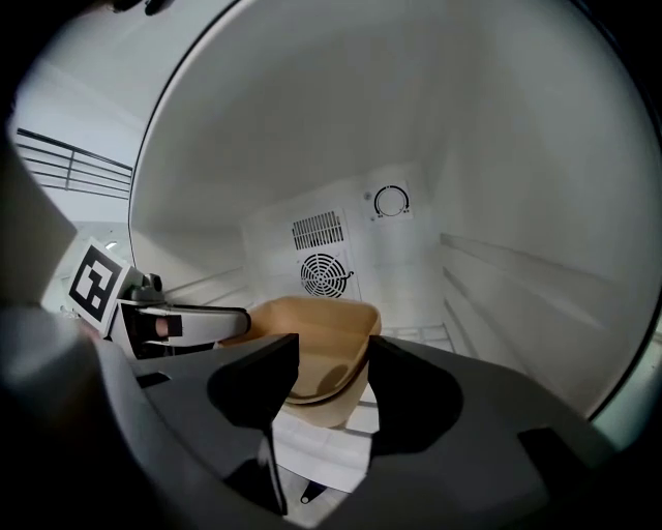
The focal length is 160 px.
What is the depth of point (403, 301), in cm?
21.4
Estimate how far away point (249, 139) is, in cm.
9.0
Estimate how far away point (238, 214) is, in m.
0.258
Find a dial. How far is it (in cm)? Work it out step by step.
Pixel: (389, 202)
Opposite edges: (374, 204), (408, 197)
Size in the image = √((408 - 374)² + (204 - 197)²) = 35 px
Physical size ≈ 4.5 cm
Depth = focal length × physical size / size in the image = 160 × 4.5 / 35 = 20.6 cm
